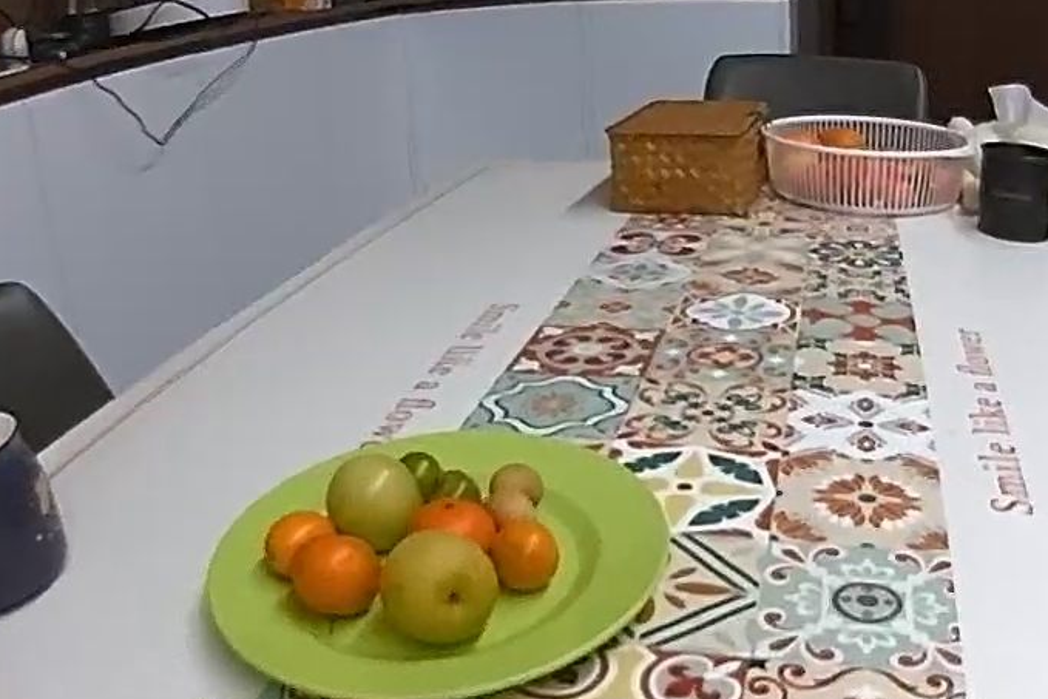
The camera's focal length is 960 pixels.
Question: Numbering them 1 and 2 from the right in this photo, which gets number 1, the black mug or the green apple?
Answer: the black mug

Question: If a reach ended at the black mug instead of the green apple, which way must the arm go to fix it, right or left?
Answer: left

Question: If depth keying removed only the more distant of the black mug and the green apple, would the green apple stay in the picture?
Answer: yes

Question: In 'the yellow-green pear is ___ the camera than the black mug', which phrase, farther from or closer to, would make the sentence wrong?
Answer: farther from

